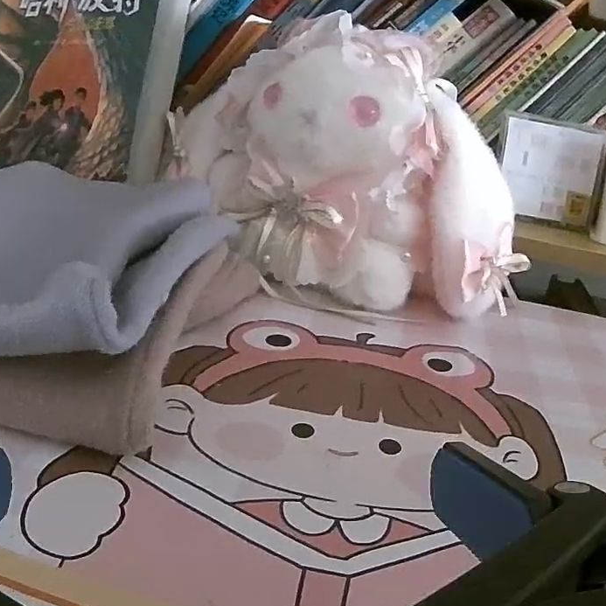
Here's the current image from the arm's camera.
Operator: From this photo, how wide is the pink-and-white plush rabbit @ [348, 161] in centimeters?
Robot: 16
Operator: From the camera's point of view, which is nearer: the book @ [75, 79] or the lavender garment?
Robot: lavender garment
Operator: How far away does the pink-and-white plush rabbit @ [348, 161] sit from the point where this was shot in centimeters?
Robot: 37
